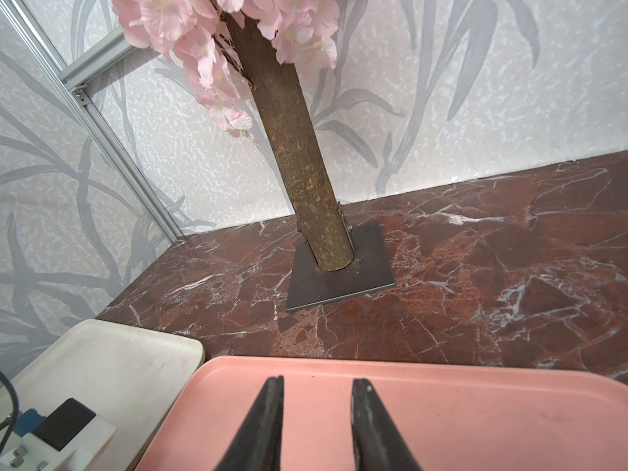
Please tell me the depth of pixel x=369, y=82 as seen from the camera.
(A) 7.8 inches (B) 17.1 inches
=> (B) 17.1 inches
Less than 37 inches from the camera: is that where pixel x=237, y=241 is?
(A) Yes (B) No
=> (A) Yes
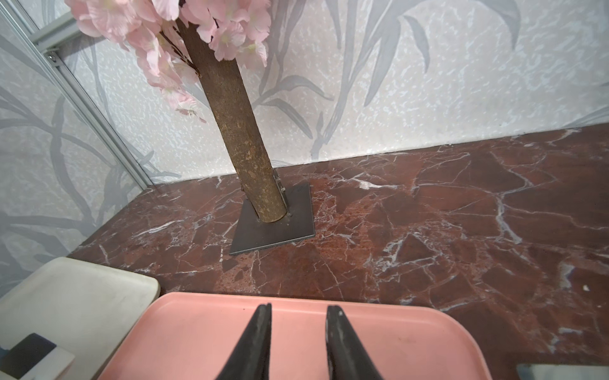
Please tell me the depth of pixel x=288, y=256 as seen from the camera.
(A) 12.3 inches (B) 21.7 inches (C) 38.1 inches (D) 7.0 inches
=> (A) 12.3 inches
Less than 30 inches from the camera: is that where pixel x=150, y=299 is?
(A) No (B) Yes
=> (B) Yes
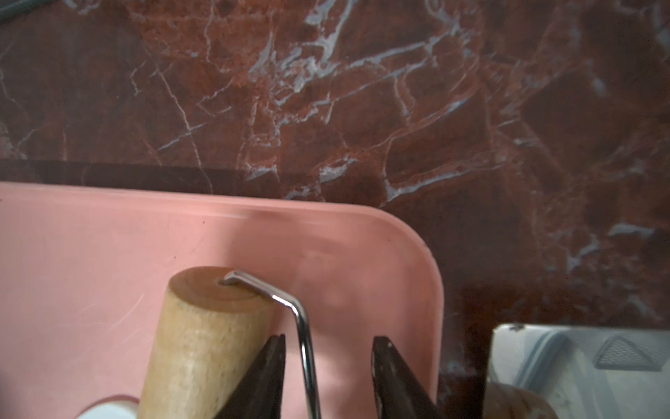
Please tell me the depth of pixel x=449, y=396 as seen from the camera.
(A) 4.1 inches (B) 6.7 inches
=> (A) 4.1 inches
Less than 10 inches from the camera: is that where pixel x=113, y=15 is?
(A) Yes (B) No
=> (A) Yes
